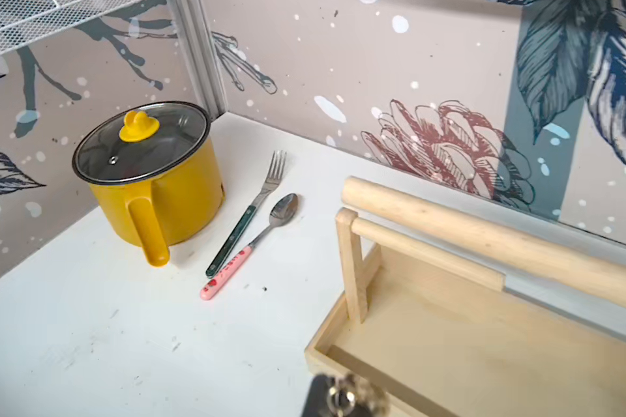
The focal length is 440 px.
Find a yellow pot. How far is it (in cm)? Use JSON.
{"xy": [145, 161], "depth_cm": 52.9}
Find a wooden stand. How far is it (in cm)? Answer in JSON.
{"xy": [550, 405], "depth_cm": 39.7}
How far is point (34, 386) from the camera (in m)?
0.459
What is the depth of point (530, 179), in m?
0.588
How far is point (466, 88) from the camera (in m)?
0.580
